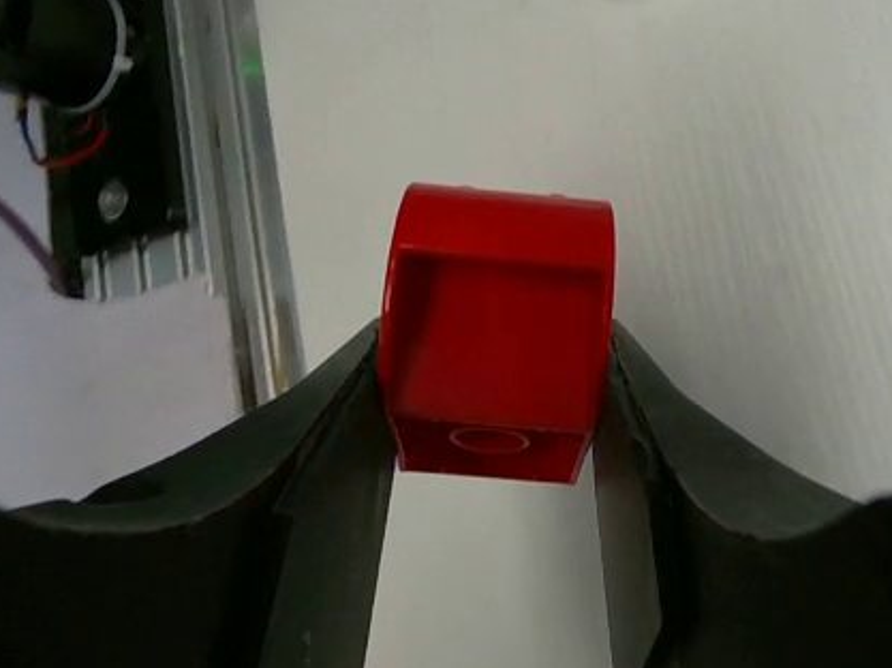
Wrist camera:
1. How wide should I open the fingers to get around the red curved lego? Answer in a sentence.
It measures about 0.033 metres.
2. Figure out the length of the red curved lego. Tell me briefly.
0.048 metres end to end.
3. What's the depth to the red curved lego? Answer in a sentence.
It's about 0.121 metres away.
